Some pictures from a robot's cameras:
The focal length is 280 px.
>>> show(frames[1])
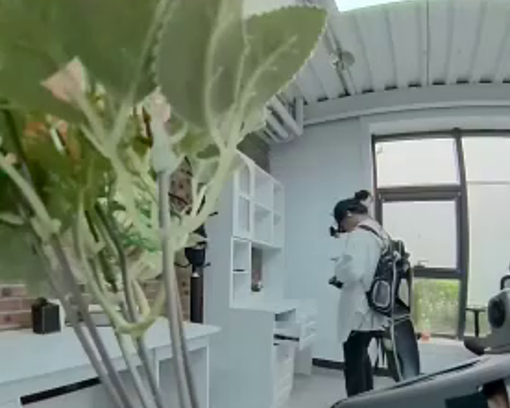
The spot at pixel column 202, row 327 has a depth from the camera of 120 cm.
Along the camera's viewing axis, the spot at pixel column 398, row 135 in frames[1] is 317 cm out.
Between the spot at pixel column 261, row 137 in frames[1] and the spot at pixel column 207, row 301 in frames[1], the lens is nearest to the spot at pixel column 207, row 301 in frames[1].
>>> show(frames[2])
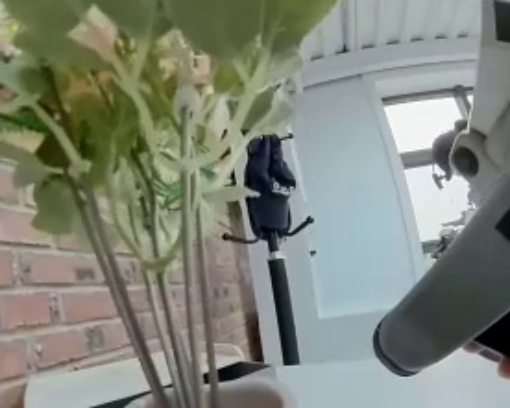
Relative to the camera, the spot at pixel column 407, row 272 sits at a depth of 210 cm.
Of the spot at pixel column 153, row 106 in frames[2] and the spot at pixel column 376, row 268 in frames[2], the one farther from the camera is the spot at pixel column 376, row 268 in frames[2].
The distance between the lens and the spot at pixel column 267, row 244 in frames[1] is 251 cm.
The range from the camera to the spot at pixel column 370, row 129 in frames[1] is 310 cm.
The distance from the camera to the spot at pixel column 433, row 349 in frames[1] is 216 cm.
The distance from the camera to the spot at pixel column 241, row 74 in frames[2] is 9 cm.
